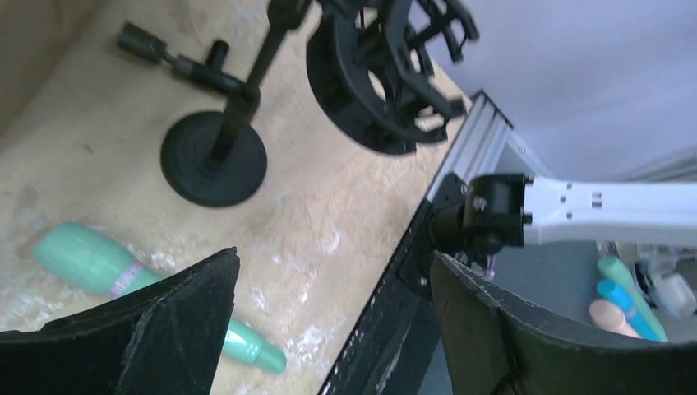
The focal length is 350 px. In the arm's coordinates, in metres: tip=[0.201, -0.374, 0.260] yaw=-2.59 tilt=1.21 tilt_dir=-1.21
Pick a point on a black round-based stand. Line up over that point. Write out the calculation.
Black round-based stand: pixel (216, 183)
Where the gripper would land: (227, 293)
Offset right in the image: about -0.026 m
Offset up in the image: about 0.110 m
Image right, in the arm's axes = (cos(yaw), sin(yaw)) = (cos(-2.59), sin(-2.59)) = (-0.852, -0.524)
Image up, in the arm's axes = (-sin(yaw), cos(yaw)) = (0.524, -0.852)
Move = offset right * image right + offset up * image up = -0.026 * (-0.852, -0.524) + 0.110 * (0.524, -0.852) = (0.080, -0.080) m
Target = tip + move = (0.201, -0.374) + (0.080, -0.080) = (0.281, -0.454) m
Distance to move = sqrt(0.080^2 + (-0.080)^2) = 0.113 m
Lined up already (within 0.02 m)? 0.113 >= 0.02, so no
